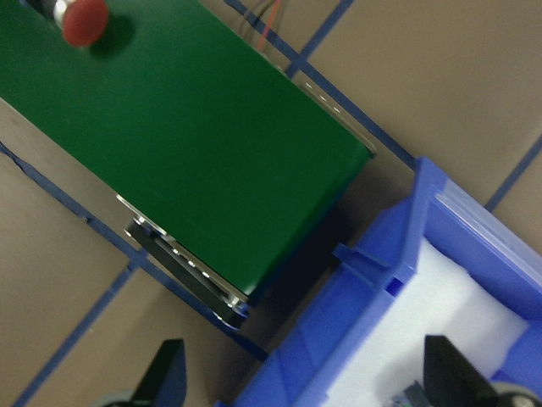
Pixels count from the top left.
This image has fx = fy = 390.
The blue bin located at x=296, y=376 lies roughly 13.8 centimetres from the fingertips.
